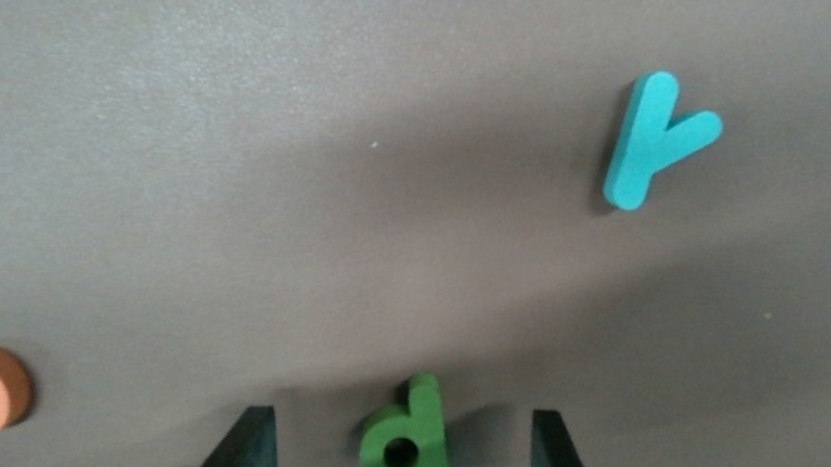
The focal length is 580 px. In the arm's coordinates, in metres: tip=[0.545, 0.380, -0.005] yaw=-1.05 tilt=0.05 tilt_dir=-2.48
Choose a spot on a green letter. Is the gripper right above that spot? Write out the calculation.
Green letter: pixel (406, 432)
Going straight down, the gripper lands at: (407, 433)
Gap right in the image ≈ 0.001 m
Gap up in the image ≈ 0.003 m
Image right, in the arm's axes = (cos(yaw), sin(yaw)) = (cos(-1.05), sin(-1.05)) = (0.498, -0.867)
Image up, in the arm's axes = (-sin(yaw), cos(yaw)) = (0.867, 0.498)
Move = gap right × image right + gap up × image up = 0.001 × (0.498, -0.867) + 0.003 × (0.867, 0.498) = (0.003, 0.001) m
Target = tip + move = (0.545, 0.380) + (0.003, 0.001) = (0.548, 0.381) m
Length of the move = √(0.003² + 0.001²) = 0.003 m
Lined up (within 0.02 m)? 0.003 < 0.02, so yes
